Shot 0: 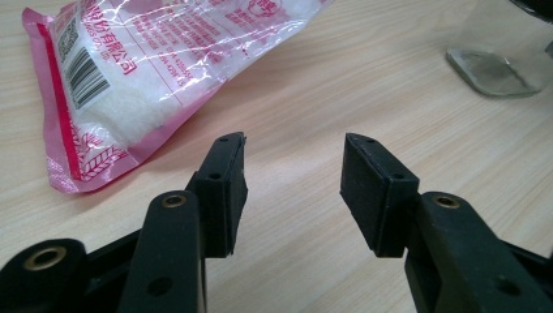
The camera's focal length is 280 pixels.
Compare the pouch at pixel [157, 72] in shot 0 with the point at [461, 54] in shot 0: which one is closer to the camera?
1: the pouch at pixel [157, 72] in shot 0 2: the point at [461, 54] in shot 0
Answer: 1
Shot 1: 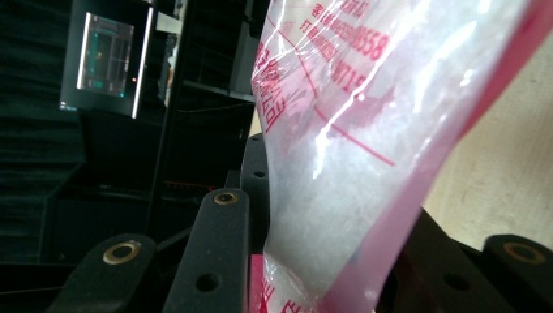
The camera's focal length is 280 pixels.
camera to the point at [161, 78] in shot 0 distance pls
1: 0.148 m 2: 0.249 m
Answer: 1
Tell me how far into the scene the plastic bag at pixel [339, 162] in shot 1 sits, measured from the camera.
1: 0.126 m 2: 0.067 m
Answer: 2
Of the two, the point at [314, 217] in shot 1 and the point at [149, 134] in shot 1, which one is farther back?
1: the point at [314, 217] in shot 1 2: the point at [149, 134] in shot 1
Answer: 2
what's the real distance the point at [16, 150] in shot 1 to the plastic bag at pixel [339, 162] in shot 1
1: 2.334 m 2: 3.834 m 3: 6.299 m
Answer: 1
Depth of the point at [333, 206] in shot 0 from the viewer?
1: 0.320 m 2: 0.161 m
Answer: 2
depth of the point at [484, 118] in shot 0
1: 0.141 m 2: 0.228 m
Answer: 2
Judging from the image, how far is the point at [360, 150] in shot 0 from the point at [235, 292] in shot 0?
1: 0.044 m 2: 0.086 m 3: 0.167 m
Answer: 2
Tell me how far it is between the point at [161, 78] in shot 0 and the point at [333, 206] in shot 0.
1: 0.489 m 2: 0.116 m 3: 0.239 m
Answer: 2
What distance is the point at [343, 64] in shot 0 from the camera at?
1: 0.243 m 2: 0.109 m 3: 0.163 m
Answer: 1
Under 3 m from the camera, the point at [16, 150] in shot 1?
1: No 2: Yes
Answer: 2
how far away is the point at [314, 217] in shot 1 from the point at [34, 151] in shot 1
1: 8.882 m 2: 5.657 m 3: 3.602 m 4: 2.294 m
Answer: 4
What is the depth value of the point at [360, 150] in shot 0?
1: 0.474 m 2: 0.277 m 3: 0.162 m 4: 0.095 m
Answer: 4
